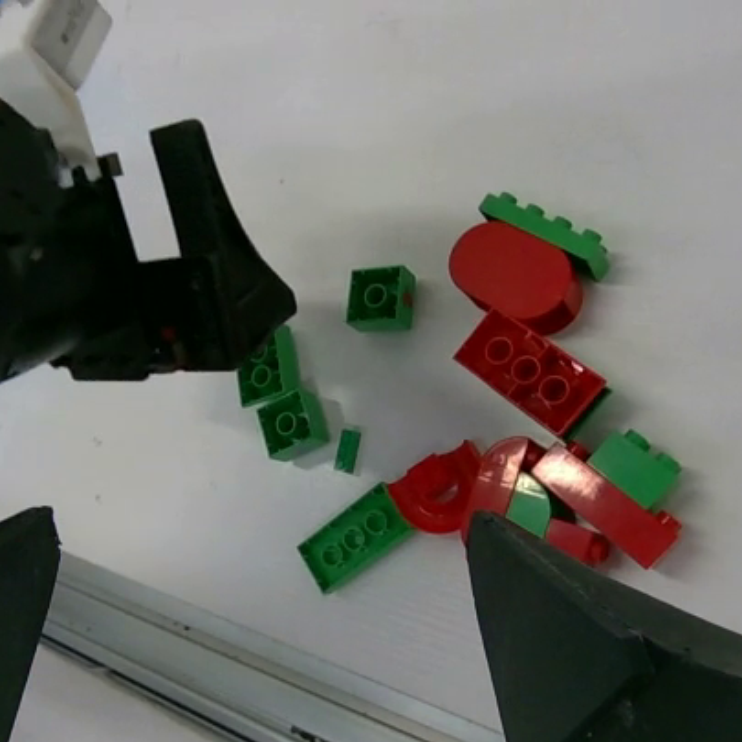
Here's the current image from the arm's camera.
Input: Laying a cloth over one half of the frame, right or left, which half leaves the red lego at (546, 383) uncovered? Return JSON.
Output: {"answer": "left"}
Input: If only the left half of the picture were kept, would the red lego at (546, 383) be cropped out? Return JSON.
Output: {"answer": "yes"}
